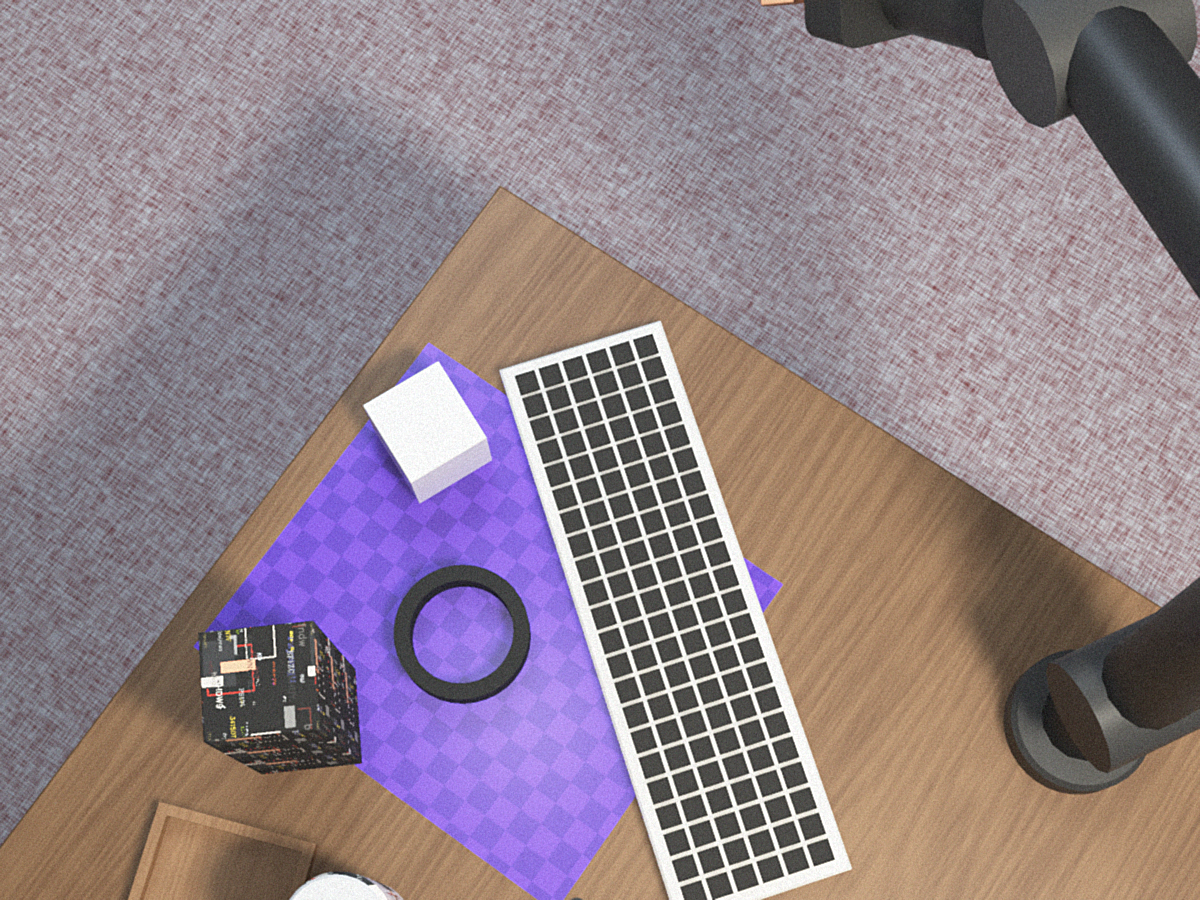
(1) From this vantage point, how far off is the box at [279, 698]?
(A) 117 cm
(B) 528 cm
(C) 249 cm
(D) 55 cm
Solution: A
(2) Can you estimate how wide the roll of tape actually is?
(A) 10 cm
(B) 18 cm
Solution: A
(3) If you stretched a string from the roll of tape at [438, 586] straight to the keyboard at [673, 622], how long would it be?
(A) 76 cm
(B) 47 cm
(C) 29 cm
(D) 17 cm
Solution: D
